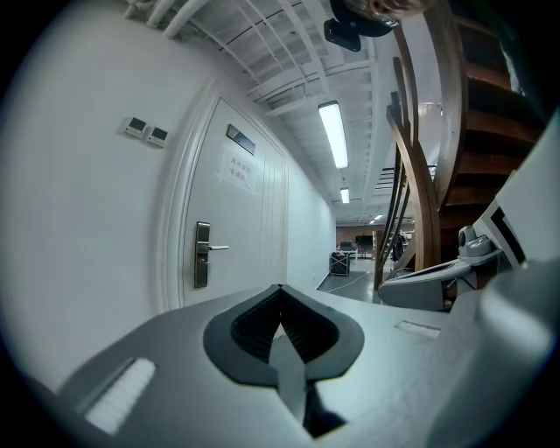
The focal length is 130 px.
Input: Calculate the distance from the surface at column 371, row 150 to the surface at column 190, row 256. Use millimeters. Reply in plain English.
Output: From the surface at column 371, row 150 to the surface at column 190, row 256 it is 2502 millimeters.
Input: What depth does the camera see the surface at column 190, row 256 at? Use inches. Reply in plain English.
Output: The surface at column 190, row 256 is at a depth of 21.1 inches.
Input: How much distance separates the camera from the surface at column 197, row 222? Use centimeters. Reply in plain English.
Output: The depth of the surface at column 197, row 222 is 57.9 centimeters.
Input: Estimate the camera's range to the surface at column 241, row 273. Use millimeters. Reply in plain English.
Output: Measured from the camera, the surface at column 241, row 273 is 808 millimeters away.
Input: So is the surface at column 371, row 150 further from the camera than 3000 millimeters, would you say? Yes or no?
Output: No.
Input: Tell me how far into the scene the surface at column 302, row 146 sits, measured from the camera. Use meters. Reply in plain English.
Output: The range from the camera to the surface at column 302, row 146 is 1.909 meters.
